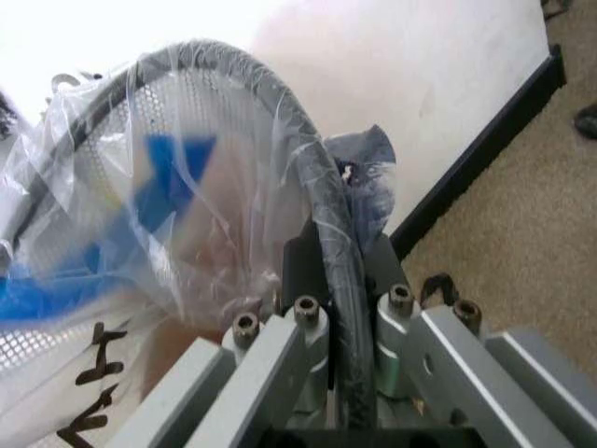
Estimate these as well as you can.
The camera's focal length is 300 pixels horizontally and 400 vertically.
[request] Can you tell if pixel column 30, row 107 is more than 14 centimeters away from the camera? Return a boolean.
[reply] True
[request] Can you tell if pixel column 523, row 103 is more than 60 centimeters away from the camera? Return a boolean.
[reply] False
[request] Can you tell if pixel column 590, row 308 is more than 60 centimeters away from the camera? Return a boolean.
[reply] False
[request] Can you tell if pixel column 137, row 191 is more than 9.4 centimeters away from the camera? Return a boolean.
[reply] True
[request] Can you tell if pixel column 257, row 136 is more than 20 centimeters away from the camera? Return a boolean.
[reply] False
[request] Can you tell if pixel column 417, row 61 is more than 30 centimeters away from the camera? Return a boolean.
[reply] True
